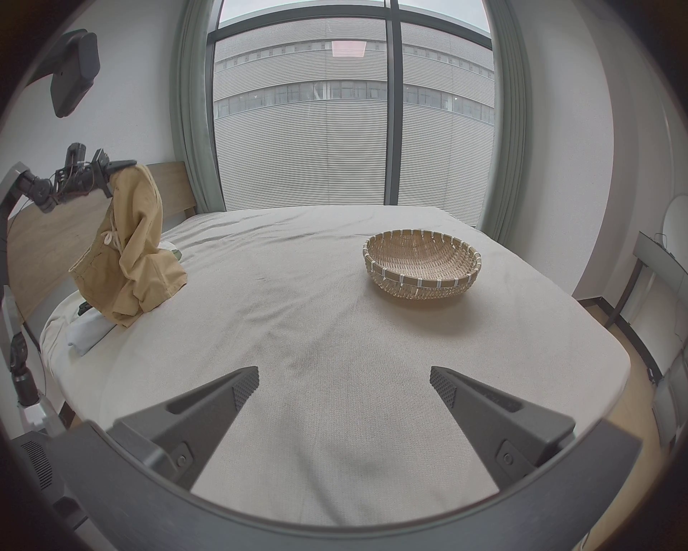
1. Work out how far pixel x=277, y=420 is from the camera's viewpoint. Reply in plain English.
The camera sees pixel x=277, y=420 at a depth of 18.0 cm.
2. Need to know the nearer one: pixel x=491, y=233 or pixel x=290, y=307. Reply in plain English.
Pixel x=491, y=233 and pixel x=290, y=307 differ in depth, and the closer of them is pixel x=290, y=307.
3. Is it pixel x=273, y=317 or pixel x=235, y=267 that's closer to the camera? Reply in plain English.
Between pixel x=273, y=317 and pixel x=235, y=267, the lens is nearest to pixel x=273, y=317.
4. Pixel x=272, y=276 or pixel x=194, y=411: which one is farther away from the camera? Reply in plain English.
Of the pair pixel x=272, y=276 and pixel x=194, y=411, the one farther out is pixel x=272, y=276.
